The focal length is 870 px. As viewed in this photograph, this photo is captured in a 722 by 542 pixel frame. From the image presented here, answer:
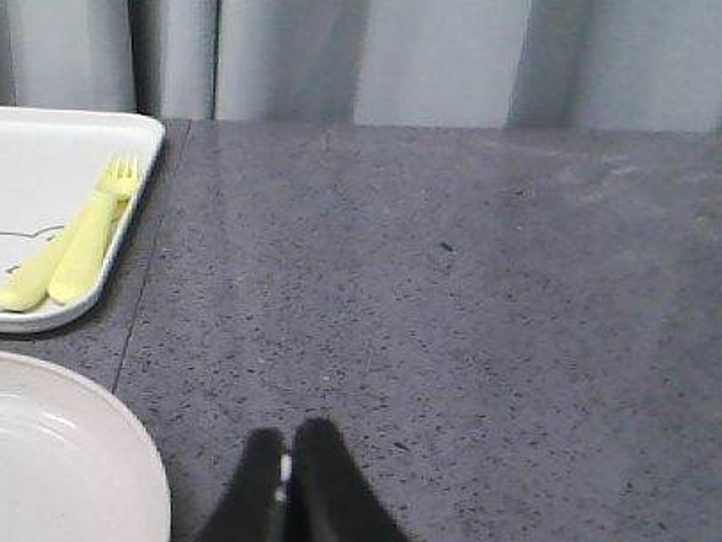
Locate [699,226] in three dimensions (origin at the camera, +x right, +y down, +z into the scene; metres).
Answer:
(0.211, -0.028, 0.573)

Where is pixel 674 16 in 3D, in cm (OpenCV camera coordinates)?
(23.1, -18.9, 67.1)

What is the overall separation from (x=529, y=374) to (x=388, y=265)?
11.2cm

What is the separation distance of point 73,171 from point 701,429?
0.401 meters

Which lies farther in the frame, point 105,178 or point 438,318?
point 105,178

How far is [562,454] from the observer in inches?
14.82

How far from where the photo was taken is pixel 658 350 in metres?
0.449

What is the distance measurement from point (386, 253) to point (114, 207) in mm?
163

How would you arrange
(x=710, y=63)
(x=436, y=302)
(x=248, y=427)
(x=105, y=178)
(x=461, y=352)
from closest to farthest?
(x=248, y=427), (x=461, y=352), (x=436, y=302), (x=105, y=178), (x=710, y=63)

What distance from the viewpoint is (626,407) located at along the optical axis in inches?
16.04

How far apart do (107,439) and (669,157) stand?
1.620 feet

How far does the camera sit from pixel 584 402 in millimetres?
407

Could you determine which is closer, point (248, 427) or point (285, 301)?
point (248, 427)

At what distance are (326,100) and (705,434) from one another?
1.326 ft

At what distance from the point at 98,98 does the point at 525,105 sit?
1.095 feet

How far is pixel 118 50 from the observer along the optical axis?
2.126ft

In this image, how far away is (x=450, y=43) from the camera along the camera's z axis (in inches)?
26.37

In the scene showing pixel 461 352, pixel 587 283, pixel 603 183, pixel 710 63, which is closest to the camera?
pixel 461 352

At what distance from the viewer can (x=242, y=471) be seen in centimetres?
9.8

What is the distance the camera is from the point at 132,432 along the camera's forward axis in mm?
324

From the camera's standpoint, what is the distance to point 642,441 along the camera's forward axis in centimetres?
38.8

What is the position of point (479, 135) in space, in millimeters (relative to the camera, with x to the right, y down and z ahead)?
(90, -104, 683)
